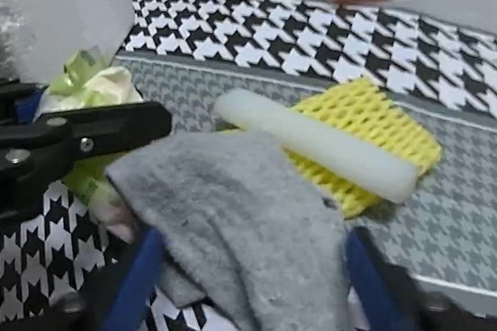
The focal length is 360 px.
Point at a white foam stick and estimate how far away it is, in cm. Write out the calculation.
Pixel: (315, 144)
Edges: (308, 158), (325, 124)
Size in the image = √((325 - 308)² + (158 - 124)²) = 38 px
Physical size ≈ 1.8 cm
Depth = focal length × physical size / size in the image = 360 × 1.8 / 38 = 17.1 cm
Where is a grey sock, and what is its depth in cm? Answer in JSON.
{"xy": [240, 225], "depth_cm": 11.4}
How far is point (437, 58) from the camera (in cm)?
23.2
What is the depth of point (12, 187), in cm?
7.7
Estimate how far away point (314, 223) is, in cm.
11.8
